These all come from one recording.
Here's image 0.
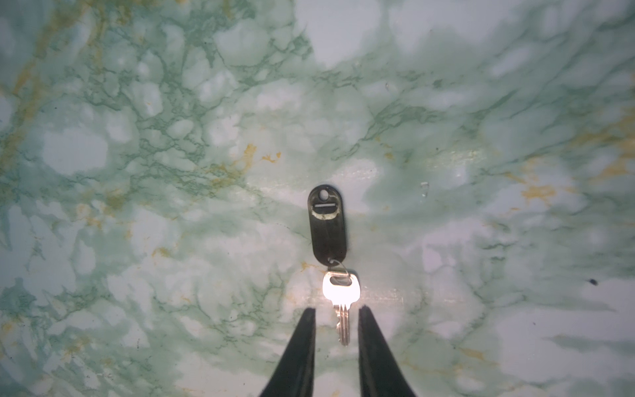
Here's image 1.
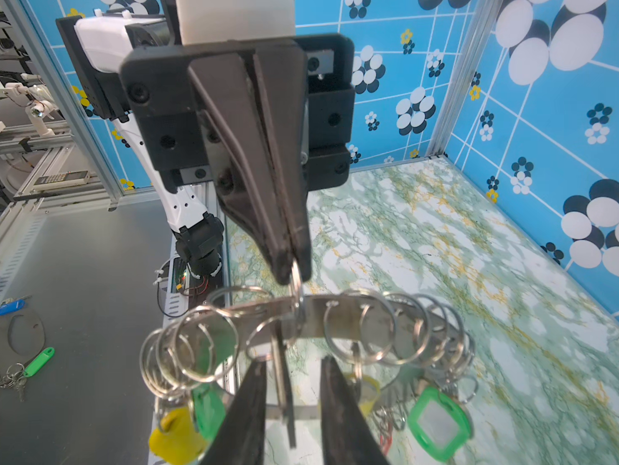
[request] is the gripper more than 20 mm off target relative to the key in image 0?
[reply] yes
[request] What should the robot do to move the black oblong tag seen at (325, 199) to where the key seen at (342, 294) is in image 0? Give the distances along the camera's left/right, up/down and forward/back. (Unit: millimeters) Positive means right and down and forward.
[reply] (+11, +58, +10)
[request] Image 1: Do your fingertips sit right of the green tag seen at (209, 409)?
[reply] yes
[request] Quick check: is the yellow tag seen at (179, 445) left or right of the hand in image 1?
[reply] left
